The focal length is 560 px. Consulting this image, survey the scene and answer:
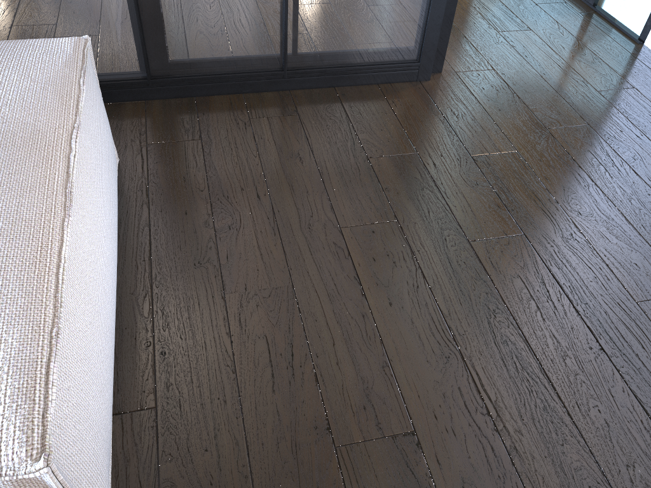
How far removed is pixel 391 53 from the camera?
183 cm

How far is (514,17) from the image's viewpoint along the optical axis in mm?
2338

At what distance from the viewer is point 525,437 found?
103cm

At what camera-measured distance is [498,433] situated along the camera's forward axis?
3.39ft

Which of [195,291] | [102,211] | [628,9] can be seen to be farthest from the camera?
[628,9]

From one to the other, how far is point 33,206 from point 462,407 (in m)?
0.82

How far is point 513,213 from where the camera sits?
4.80ft

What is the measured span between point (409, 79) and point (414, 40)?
13cm

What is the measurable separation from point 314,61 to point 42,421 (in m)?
1.42

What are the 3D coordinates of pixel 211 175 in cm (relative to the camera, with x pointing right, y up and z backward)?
(-30, 19, -150)

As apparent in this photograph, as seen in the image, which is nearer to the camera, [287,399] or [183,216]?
[287,399]

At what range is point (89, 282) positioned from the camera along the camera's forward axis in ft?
2.90

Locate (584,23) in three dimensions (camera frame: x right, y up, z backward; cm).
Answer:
(107, 93, -234)

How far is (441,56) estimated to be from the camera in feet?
6.31

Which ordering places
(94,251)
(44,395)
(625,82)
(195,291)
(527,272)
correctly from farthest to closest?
(625,82), (527,272), (195,291), (94,251), (44,395)

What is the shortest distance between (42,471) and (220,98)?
1360mm

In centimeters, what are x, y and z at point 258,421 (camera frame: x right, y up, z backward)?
(-12, -31, -102)

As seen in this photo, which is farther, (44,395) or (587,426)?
(587,426)

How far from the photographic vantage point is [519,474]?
0.98 metres

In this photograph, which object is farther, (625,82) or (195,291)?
(625,82)

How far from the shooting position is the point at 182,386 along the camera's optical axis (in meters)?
1.06

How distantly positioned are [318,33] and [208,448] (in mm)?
1265

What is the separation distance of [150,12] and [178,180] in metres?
0.50
